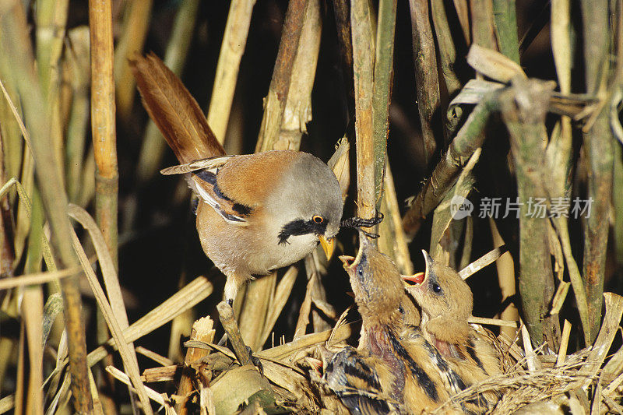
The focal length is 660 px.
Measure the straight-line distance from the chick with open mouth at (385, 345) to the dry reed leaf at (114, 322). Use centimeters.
15.1
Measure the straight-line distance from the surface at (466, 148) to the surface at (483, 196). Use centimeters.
5.1
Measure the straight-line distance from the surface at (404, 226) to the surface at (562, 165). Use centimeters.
11.4
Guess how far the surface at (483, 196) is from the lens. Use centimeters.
36.9
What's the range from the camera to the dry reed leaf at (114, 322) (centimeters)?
34.2
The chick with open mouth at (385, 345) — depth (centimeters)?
38.3
